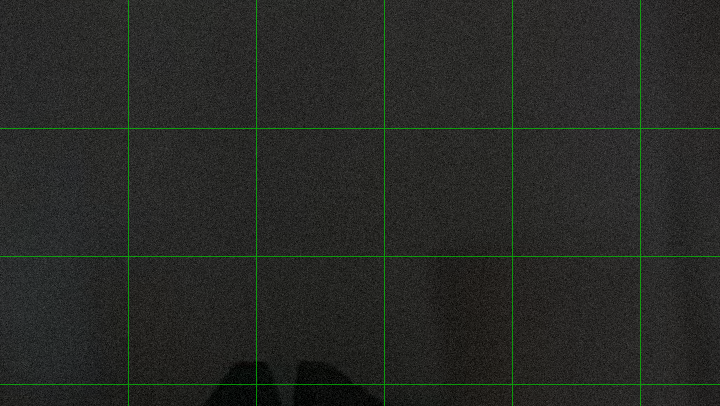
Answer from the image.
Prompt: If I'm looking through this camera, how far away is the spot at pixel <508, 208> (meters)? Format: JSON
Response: {"estimate_m": 0.158}

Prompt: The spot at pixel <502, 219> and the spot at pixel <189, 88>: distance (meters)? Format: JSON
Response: {"estimate_m": 0.057}

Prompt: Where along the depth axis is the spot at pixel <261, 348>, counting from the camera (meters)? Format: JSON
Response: {"estimate_m": 0.148}

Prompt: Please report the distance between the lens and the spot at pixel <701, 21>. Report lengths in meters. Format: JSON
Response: {"estimate_m": 0.167}

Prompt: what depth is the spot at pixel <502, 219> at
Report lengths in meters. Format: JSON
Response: {"estimate_m": 0.158}

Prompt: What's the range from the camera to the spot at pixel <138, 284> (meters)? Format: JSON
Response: {"estimate_m": 0.145}

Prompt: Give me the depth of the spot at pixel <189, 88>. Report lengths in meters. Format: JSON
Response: {"estimate_m": 0.149}

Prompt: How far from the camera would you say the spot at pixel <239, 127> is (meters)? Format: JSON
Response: {"estimate_m": 0.150}

